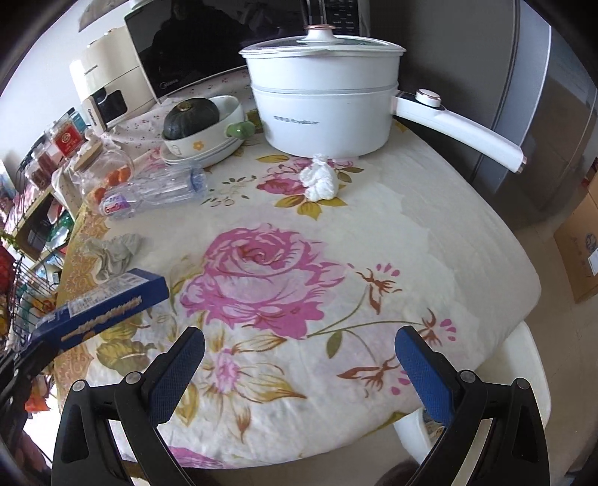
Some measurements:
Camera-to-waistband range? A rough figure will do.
Waistband not found.
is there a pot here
Yes.
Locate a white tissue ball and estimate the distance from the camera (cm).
column 320, row 179, 26 cm
